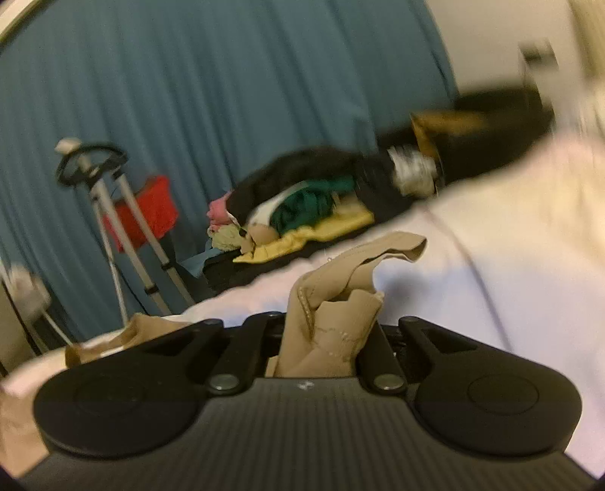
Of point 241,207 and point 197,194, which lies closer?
point 241,207

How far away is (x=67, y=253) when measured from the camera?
118.8 centimetres

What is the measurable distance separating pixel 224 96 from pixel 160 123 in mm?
335

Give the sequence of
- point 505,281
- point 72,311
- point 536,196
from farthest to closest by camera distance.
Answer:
point 72,311 > point 536,196 > point 505,281

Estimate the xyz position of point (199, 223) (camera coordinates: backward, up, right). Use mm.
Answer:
(-1284, 76, -523)

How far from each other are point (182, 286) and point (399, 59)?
1499 mm

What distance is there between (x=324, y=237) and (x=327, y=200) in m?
0.136

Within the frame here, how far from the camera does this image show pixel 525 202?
0.753 ft

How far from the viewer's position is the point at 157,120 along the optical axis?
1.118 meters

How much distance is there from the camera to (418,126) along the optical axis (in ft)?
3.571

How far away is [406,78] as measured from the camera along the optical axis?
4.064 feet

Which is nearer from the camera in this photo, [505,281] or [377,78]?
[505,281]

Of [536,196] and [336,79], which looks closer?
[536,196]

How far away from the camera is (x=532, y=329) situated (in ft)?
0.403

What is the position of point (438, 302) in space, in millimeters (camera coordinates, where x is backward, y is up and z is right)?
(-181, -46, 93)

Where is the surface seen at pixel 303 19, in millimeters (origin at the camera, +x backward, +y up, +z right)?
(-1046, 1057, -22)

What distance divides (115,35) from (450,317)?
5.763ft

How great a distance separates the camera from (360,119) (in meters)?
1.213

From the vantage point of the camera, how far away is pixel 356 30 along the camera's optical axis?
1121 mm

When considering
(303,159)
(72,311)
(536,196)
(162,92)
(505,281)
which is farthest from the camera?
(72,311)

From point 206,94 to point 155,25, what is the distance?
0.536m

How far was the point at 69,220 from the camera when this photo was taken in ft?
3.759

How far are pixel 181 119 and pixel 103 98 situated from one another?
19.76 inches
